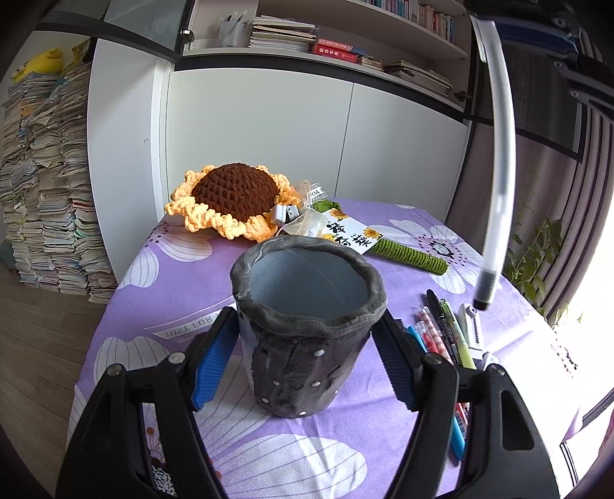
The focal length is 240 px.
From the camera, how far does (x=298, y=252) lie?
130mm

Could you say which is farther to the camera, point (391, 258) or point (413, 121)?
point (413, 121)

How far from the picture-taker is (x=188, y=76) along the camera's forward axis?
17.11 inches

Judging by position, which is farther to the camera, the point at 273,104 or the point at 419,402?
the point at 273,104

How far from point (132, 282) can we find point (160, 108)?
53.0cm

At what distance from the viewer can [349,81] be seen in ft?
1.827

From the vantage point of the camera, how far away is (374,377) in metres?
0.162

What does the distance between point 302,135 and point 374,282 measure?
0.604 meters

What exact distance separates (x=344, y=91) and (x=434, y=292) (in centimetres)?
58.7

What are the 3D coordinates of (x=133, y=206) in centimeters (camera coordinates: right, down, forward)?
(-49.7, -12.5, 52.5)

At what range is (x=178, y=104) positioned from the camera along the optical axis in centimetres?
47.2

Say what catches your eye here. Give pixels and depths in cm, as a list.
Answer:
- table (165, 276): 22.5 cm
- grey pen holder (307, 330): 7.9 cm

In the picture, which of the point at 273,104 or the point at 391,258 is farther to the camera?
the point at 273,104

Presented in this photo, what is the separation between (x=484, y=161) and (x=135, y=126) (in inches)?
46.55

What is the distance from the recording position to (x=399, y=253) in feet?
1.006

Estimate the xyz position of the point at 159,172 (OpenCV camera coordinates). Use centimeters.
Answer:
(-42.2, -22.3, 54.7)

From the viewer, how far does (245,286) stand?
0.093 meters

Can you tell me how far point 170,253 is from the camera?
262 mm
